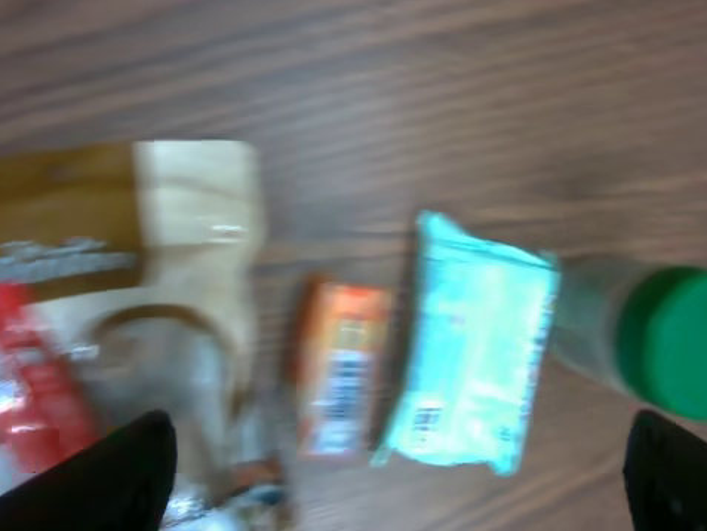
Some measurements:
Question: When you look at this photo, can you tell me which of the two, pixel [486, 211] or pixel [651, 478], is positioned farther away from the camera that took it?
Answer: pixel [486, 211]

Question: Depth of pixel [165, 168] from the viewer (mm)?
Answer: 215

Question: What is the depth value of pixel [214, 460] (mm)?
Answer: 218

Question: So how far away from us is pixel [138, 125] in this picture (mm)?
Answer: 222

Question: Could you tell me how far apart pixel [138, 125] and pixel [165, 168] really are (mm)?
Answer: 26

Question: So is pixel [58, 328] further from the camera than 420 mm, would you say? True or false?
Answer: False

